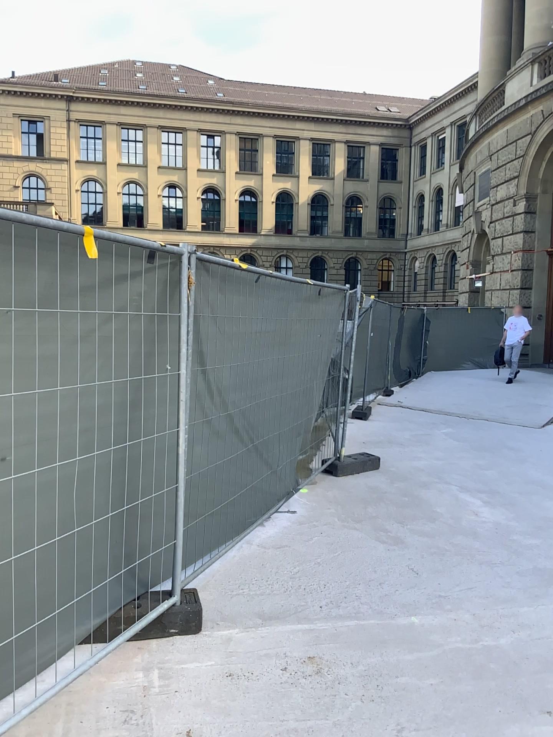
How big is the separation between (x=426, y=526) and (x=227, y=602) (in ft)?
6.39

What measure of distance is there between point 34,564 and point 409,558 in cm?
253

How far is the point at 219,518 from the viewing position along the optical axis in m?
4.19

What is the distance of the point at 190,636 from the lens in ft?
10.3

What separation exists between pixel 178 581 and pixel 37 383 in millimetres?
1642

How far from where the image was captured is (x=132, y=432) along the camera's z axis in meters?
3.16

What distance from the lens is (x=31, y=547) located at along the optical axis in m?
2.58

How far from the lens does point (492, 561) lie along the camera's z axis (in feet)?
13.8

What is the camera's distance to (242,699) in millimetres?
2639

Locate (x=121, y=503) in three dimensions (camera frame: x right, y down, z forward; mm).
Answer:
(-818, 761, 3262)

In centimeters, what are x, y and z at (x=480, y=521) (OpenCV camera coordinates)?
(166, 130, 498)

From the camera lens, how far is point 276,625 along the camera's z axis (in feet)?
10.8

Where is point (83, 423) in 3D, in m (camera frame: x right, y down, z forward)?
(-0.83, 0.27, 2.67)

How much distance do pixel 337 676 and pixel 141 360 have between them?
1.75 meters

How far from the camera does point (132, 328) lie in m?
2.94

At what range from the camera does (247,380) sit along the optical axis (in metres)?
4.62

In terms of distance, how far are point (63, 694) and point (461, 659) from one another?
1860 mm

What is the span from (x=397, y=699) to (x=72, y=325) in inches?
83.8
